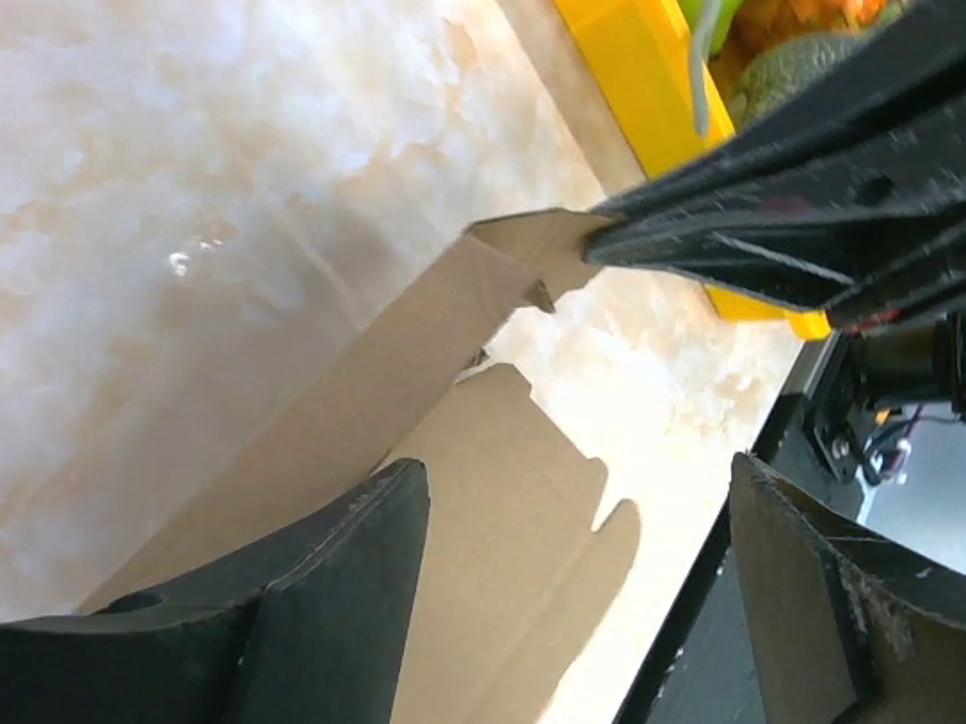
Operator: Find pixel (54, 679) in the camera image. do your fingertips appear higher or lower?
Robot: Higher
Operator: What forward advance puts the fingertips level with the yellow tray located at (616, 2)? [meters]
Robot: About 0.243 meters
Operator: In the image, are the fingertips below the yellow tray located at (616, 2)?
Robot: Yes
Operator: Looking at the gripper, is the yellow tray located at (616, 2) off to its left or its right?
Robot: Right
